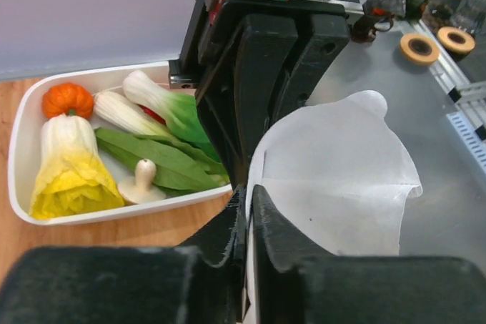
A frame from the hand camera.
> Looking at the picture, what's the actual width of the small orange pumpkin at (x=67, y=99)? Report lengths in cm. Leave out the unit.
5.5
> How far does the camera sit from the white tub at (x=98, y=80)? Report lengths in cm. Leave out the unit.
55.9
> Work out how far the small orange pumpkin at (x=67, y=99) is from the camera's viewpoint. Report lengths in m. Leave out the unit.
0.518
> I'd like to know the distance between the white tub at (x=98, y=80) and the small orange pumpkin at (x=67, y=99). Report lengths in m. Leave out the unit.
0.067
